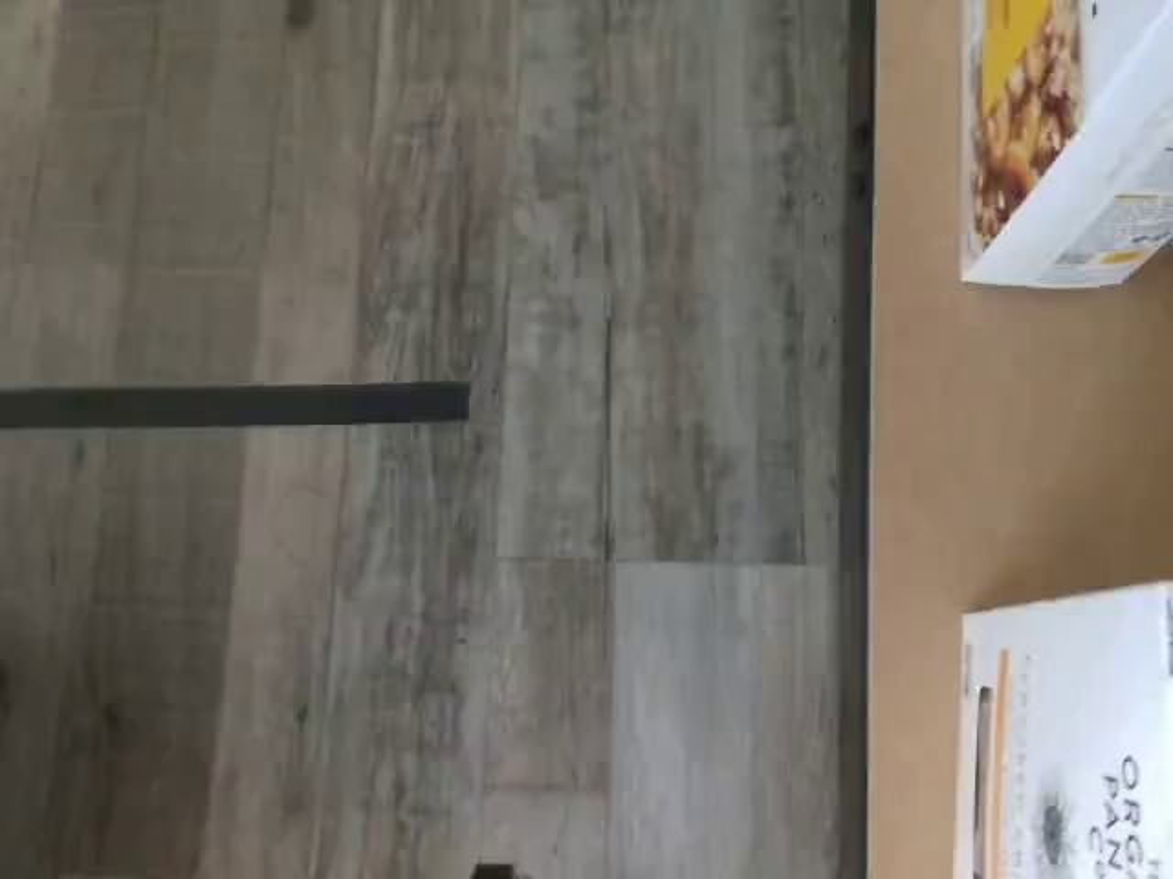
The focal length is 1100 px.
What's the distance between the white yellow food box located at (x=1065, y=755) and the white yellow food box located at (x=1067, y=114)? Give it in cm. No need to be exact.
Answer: about 17cm
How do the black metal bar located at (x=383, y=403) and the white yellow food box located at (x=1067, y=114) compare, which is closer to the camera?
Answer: the white yellow food box
